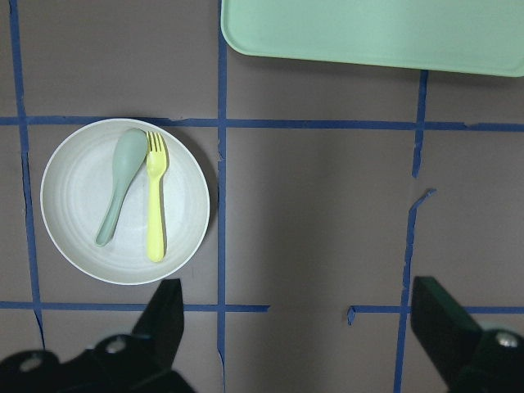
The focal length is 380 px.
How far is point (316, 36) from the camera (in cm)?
44.0
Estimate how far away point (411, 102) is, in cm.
45.7
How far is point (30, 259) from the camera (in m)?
0.488
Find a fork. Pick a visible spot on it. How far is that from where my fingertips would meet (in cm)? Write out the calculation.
Where the fingertips would meet: pixel (296, 288), depth ≈ 15.9 cm
Fork: pixel (157, 155), depth ≈ 45.3 cm
Ahead = object depth − fingertip depth = 45.3 − 15.9 = 29.4 cm
Right of the fingertips ≈ -14.3 cm
Down from the fingertips ≈ -8.6 cm
Straight-line distance = √(ahead² + right² + down²) = √(29.4² + (-14.3)² + (-8.6)²) = 33.8 cm
